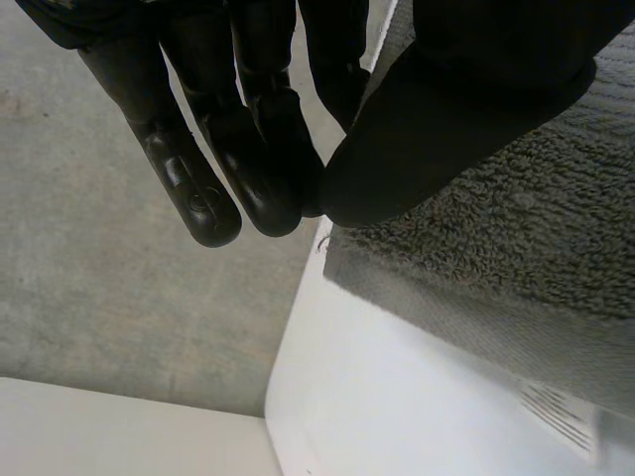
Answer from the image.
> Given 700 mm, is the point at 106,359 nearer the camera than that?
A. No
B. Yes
B
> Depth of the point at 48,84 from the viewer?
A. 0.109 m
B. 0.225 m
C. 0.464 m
C
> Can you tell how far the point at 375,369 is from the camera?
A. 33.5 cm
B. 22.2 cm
A
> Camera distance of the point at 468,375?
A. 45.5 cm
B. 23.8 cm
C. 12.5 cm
B
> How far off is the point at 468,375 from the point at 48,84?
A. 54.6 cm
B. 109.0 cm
A
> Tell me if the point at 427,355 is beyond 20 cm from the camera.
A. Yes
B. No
A
